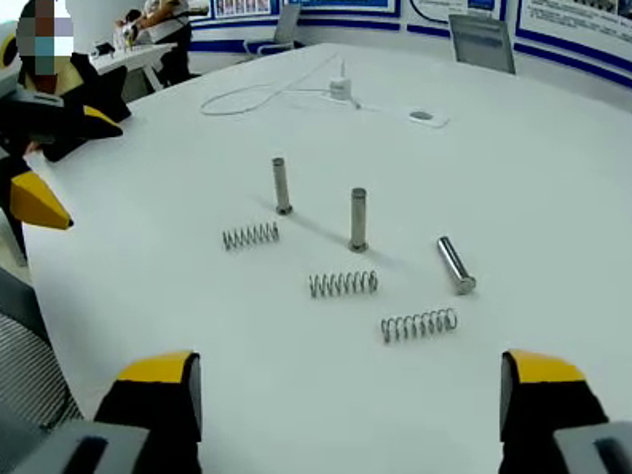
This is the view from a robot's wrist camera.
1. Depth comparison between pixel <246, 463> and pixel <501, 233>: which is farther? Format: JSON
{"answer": "pixel <501, 233>"}
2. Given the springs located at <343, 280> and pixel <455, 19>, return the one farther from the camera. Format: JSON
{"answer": "pixel <455, 19>"}
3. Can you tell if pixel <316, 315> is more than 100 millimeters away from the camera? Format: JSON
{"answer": true}
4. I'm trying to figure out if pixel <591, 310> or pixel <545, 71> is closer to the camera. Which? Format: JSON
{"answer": "pixel <591, 310>"}
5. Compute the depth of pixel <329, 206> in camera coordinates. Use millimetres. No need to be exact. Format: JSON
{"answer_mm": 343}
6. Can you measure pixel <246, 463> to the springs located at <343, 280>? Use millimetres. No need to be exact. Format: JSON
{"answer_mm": 153}
